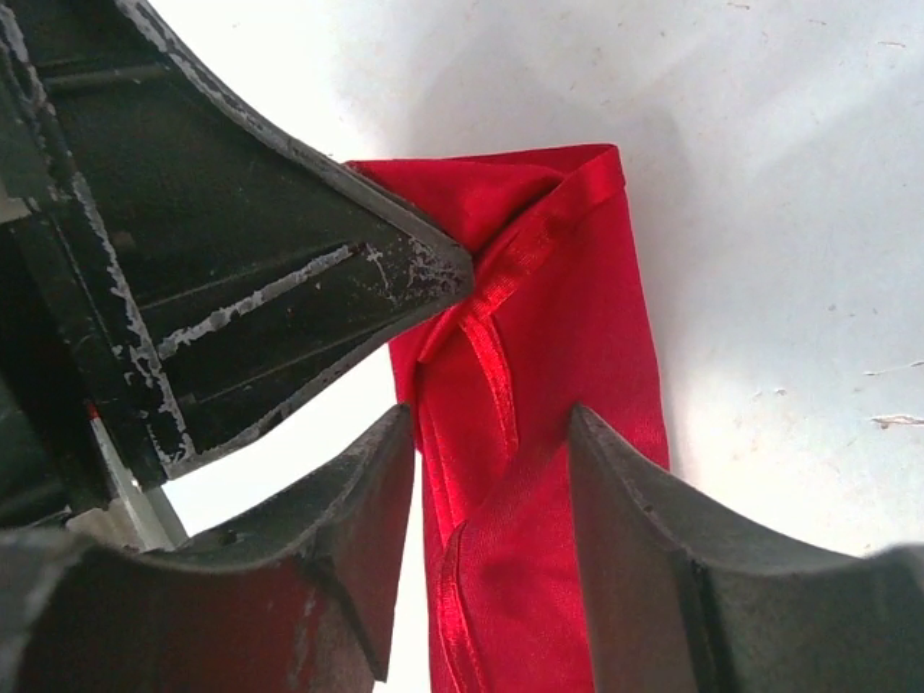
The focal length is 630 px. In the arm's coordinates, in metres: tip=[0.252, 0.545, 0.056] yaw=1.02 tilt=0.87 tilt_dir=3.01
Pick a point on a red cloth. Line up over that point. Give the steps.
Red cloth: pixel (539, 347)
Where the gripper would land: (518, 403)
Offset right in the picture ≈ 0.006 m
Offset up in the picture ≈ 0.015 m
Picture right, in the arm's axes = (cos(yaw), sin(yaw)) = (cos(1.02), sin(1.02)) = (0.523, 0.852)
Picture up, in the arm's axes = (-sin(yaw), cos(yaw)) = (-0.852, 0.523)
Move = offset right × picture right + offset up × picture up = 0.006 × (0.523, 0.852) + 0.015 × (-0.852, 0.523) = (-0.010, 0.013) m
Goal = tip + move = (0.252, 0.545) + (-0.010, 0.013) = (0.242, 0.558) m
Length of the move = √((-0.010)² + 0.013²) = 0.016 m
Lined up before moving (within 0.02 m)? 0.016 < 0.02, so yes
